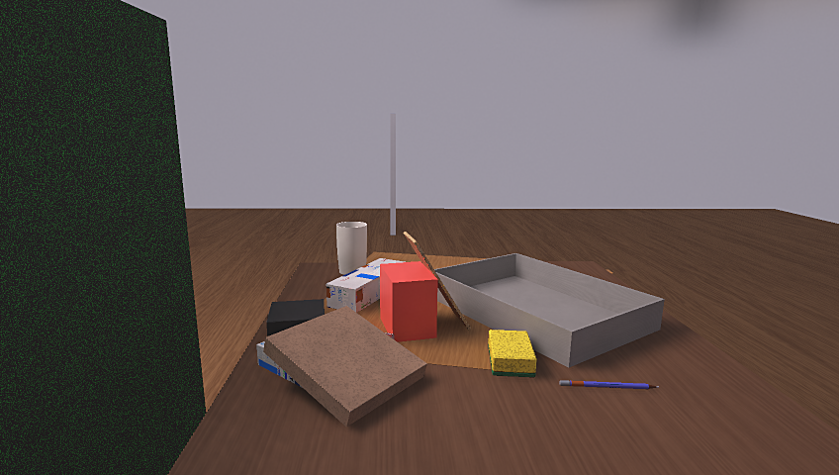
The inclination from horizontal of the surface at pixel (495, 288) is 0°.
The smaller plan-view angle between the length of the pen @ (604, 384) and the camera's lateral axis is 3°.
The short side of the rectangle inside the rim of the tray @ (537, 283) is 23.7 cm.
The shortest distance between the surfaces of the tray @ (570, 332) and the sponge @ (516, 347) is 0.6 cm.
